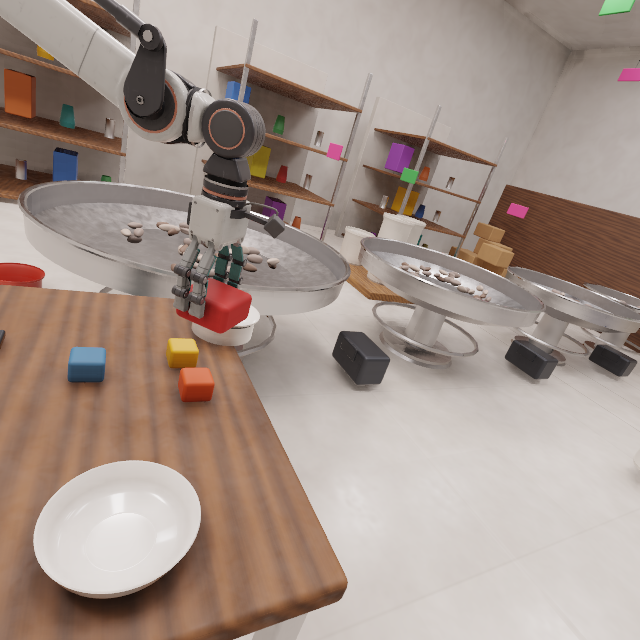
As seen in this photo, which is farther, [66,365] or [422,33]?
[422,33]

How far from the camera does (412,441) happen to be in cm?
227.4

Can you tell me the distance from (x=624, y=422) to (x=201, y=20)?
6.929 m

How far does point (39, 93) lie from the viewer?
4.691m

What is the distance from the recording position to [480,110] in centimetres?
806.5

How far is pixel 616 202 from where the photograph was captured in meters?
7.435

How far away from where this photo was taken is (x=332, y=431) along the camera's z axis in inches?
84.52

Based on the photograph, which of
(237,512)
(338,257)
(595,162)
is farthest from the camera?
(595,162)

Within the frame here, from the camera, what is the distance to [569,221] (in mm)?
6851

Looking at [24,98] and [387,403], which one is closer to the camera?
[387,403]

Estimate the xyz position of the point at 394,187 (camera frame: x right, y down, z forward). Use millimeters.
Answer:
(1403, -2495, 7402)

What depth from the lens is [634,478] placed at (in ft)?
8.566

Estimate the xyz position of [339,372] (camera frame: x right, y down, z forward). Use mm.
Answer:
(137, 368, 2757)

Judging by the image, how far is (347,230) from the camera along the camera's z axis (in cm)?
524.7

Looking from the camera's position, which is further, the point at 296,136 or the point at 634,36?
the point at 634,36

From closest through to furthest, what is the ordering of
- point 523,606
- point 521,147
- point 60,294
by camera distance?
point 60,294
point 523,606
point 521,147

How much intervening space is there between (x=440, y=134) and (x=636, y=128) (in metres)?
3.585

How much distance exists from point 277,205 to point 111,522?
548.8 centimetres

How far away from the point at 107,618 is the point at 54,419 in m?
0.339

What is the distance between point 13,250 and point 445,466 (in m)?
3.426

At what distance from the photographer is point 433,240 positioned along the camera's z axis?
9189mm

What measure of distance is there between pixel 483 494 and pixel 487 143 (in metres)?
8.509

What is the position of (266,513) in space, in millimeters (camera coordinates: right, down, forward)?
(-81, 294, 598)
